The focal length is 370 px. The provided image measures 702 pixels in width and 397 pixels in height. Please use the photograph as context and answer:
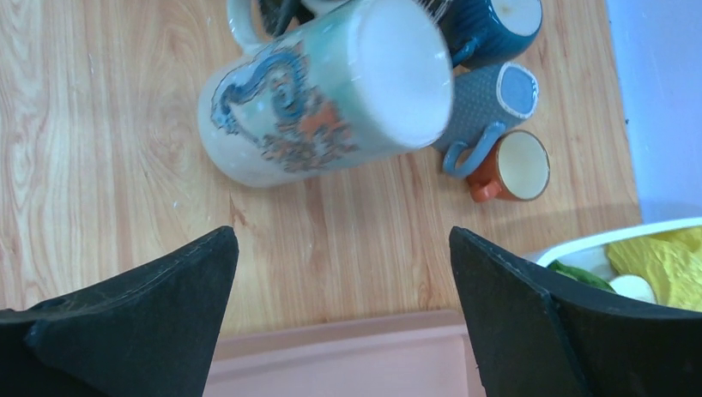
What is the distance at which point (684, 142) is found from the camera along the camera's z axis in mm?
453

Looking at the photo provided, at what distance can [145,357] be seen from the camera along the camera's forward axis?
8.3 cm

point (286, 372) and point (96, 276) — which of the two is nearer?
point (96, 276)

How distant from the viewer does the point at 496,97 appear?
0.278m

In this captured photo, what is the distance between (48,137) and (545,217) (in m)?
0.454

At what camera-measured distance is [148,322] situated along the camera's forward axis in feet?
0.274

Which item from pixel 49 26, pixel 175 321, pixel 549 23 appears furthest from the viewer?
pixel 549 23

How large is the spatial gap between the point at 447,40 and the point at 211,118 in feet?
0.835

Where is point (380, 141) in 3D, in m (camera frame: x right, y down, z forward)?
(0.013, -0.025, 0.165)

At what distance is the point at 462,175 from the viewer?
31.7cm

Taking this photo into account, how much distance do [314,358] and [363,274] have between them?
0.078m

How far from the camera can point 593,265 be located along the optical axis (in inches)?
16.95

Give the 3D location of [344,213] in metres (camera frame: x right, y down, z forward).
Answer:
(-0.005, 0.013, 0.315)

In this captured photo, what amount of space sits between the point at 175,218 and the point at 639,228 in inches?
15.90

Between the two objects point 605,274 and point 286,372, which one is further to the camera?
point 605,274

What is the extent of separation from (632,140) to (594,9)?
0.180 meters

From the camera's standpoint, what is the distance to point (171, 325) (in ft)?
0.310

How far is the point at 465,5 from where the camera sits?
0.332 metres

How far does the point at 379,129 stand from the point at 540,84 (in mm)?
352

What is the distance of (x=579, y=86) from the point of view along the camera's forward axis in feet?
1.483

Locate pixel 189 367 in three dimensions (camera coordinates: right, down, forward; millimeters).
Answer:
(-47, 49, 106)

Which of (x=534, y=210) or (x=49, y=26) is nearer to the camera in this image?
(x=49, y=26)

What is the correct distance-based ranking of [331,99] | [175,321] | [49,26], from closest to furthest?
1. [175,321]
2. [331,99]
3. [49,26]
